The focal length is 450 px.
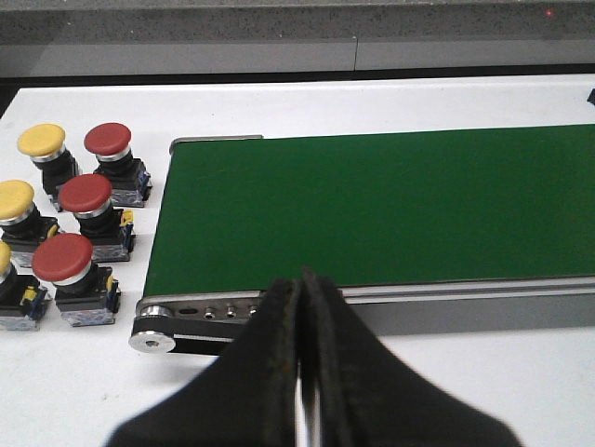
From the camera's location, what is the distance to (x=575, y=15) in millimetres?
509

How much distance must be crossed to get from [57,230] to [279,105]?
27.5 centimetres

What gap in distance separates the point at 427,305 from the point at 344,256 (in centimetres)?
8.2

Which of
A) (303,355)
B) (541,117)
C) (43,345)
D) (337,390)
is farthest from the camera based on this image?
(541,117)

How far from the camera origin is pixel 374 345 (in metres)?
0.079

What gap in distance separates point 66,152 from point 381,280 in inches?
11.61

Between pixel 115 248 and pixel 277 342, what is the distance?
33.2 centimetres

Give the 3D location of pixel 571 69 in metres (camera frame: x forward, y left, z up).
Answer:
(0.578, -0.343, 0.168)

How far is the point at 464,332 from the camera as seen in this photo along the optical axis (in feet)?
1.133

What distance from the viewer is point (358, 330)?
8.5 centimetres

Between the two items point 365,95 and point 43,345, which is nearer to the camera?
point 43,345

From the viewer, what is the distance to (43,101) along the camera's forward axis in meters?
0.548

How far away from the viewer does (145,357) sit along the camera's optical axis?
0.337 metres

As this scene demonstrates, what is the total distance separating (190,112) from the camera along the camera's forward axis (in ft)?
1.745

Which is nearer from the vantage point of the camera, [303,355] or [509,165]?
[303,355]

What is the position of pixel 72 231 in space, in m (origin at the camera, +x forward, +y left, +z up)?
(0.414, 0.203, -0.026)

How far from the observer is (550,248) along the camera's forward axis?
31.1cm

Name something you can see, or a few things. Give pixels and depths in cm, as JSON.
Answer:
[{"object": "table", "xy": [465, 93], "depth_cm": 54.9}]
